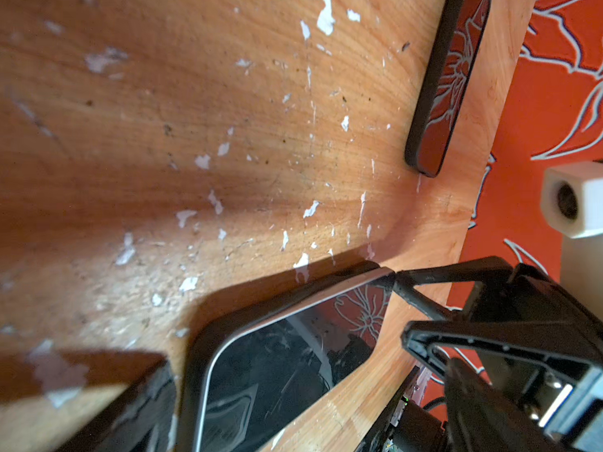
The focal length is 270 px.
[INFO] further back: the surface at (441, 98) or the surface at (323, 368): surface at (441, 98)
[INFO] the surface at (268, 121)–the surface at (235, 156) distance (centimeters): 1.9
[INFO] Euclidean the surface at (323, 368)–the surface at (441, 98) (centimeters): 19.5
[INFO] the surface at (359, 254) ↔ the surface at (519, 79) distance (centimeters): 61.3
